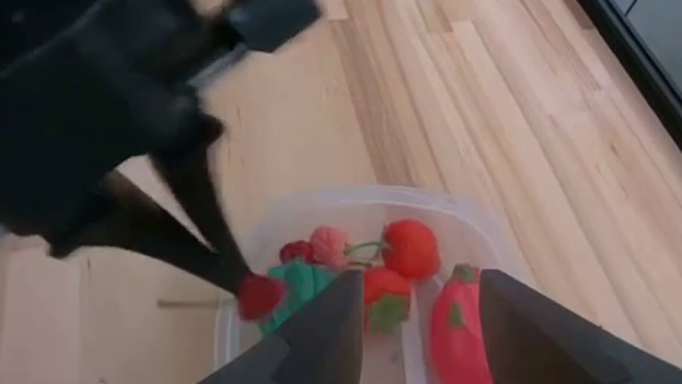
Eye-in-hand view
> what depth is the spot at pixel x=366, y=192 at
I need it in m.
0.309 meters
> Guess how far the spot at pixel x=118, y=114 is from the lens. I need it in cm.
12.4 centimeters
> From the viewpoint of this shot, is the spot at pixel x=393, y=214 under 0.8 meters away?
yes
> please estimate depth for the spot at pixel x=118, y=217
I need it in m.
0.172 meters
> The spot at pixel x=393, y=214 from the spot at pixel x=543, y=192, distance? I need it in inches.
5.4 inches
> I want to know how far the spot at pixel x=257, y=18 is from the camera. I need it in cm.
17.2 centimeters
